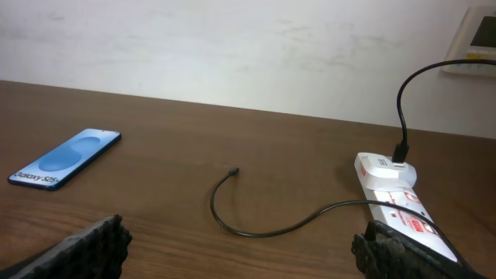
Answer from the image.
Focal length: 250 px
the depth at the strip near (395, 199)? Approx. 12.9 inches.
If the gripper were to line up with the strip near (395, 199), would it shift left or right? Right.
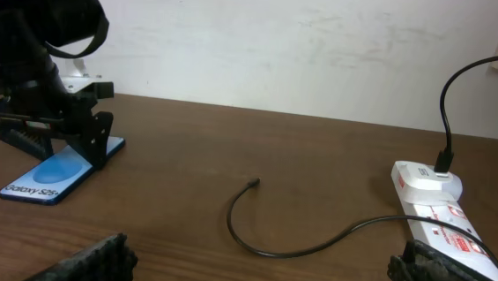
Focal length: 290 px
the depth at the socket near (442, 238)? Approx. 11.8 inches.
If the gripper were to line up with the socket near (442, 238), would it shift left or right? Right.
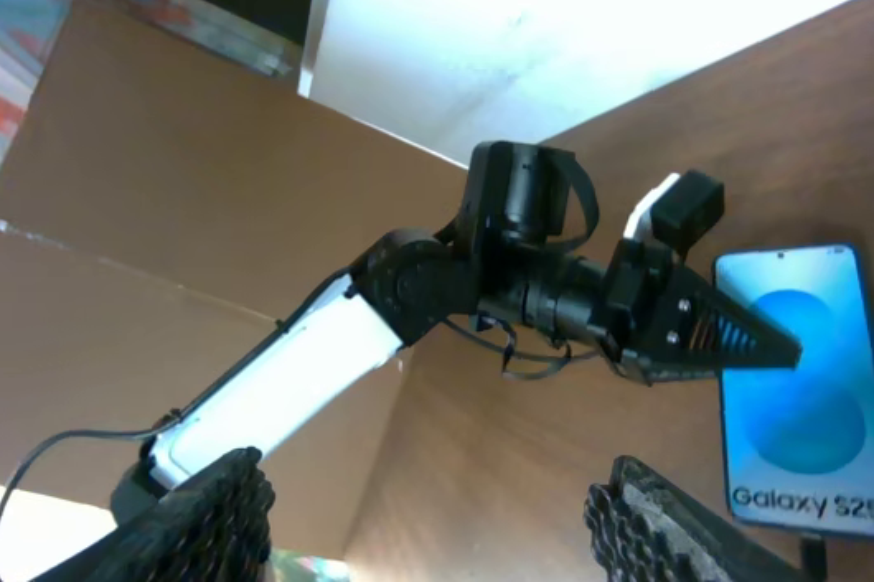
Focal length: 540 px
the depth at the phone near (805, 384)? Approx. 11.9 inches.
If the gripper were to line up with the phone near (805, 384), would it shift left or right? Right.
